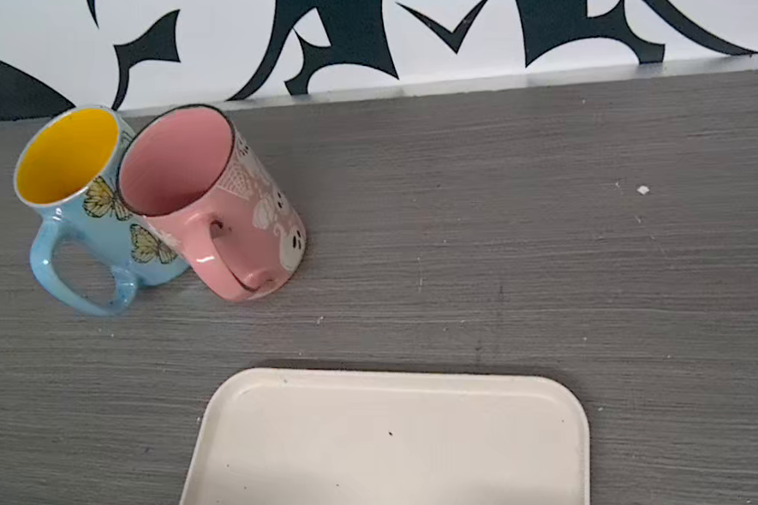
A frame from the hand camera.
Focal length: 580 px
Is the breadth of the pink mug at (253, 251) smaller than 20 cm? Yep.
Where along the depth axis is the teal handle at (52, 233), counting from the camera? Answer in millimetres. About 398 mm.
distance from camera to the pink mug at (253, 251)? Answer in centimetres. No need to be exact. About 41 cm.
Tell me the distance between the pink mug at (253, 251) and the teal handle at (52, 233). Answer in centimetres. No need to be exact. About 13 cm.
